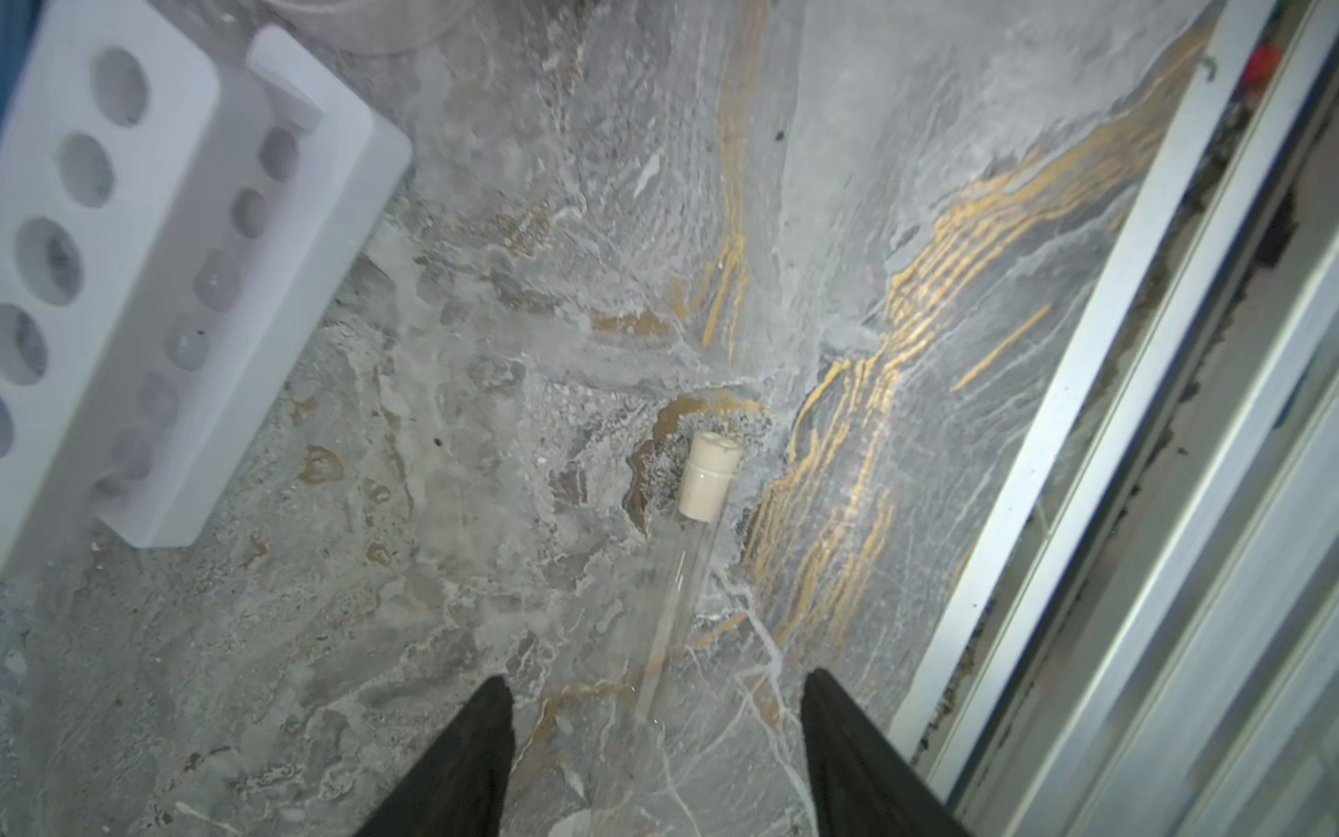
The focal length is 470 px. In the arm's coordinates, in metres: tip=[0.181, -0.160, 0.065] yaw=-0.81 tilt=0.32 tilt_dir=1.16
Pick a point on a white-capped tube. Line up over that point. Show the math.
White-capped tube: at (713, 455)
Going straight down, the gripper lands at: (674, 566)
Gap right in the image ≈ 0.012 m
Gap up in the image ≈ 0.037 m
Image right, in the arm's axes = (cos(yaw), sin(yaw)) = (cos(-0.81), sin(-0.81)) = (0.689, -0.724)
Image up, in the arm's axes = (-sin(yaw), cos(yaw)) = (0.724, 0.689)
Move = gap right * image right + gap up * image up = 0.012 * (0.689, -0.724) + 0.037 * (0.724, 0.689) = (0.035, 0.017) m
New position = tip + move = (0.181, -0.160) + (0.035, 0.017) = (0.216, -0.143) m
Distance to move = sqrt(0.035^2 + 0.017^2) = 0.039 m
Already lined up (within 0.02 m)? 0.039 >= 0.02, so no
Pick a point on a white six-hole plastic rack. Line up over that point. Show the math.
White six-hole plastic rack: at (197, 176)
Going straight down, the gripper lands at: (674, 566)
Gap right in the image ≈ -0.096 m
Gap up in the image ≈ 0.098 m
Image right, in the arm's axes = (cos(yaw), sin(yaw)) = (cos(-0.81), sin(-0.81)) = (0.689, -0.724)
Image up, in the arm's axes = (-sin(yaw), cos(yaw)) = (0.724, 0.689)
Move = gap right * image right + gap up * image up = -0.096 * (0.689, -0.724) + 0.098 * (0.724, 0.689) = (0.005, 0.137) m
New position = tip + move = (0.181, -0.160) + (0.005, 0.137) = (0.186, -0.023) m
Distance to move = sqrt(0.005^2 + 0.137^2) = 0.137 m
Already lined up (within 0.02 m)? 0.137 >= 0.02, so no
